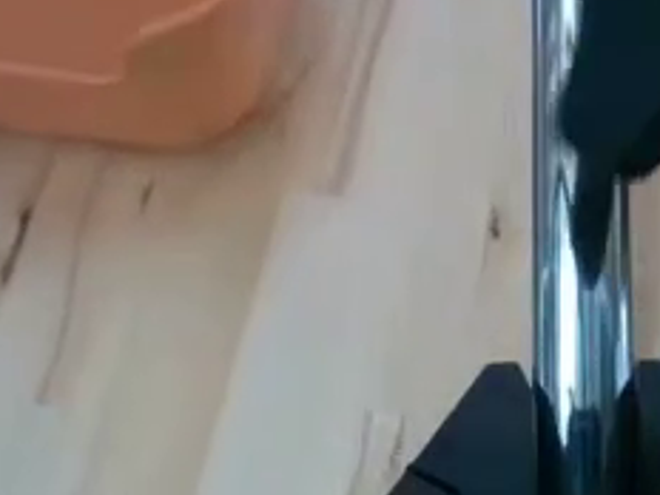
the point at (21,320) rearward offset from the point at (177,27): 0.049 metres
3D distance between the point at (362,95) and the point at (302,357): 0.103 metres
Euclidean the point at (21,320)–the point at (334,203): 0.103 metres
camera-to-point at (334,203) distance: 0.319 metres
